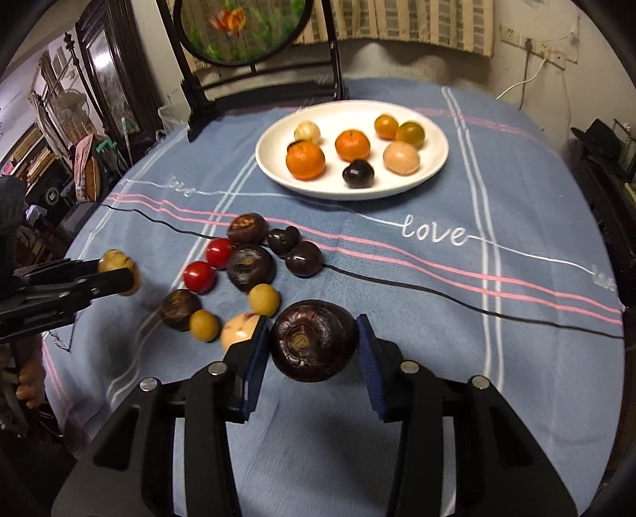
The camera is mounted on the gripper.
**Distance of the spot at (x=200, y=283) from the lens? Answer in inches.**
8.4

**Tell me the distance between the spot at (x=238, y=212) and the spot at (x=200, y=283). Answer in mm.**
106

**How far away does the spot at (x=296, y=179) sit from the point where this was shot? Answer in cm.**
28.6

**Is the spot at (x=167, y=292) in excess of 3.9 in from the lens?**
yep

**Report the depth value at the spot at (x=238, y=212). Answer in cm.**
28.2

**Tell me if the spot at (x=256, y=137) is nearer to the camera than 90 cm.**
yep

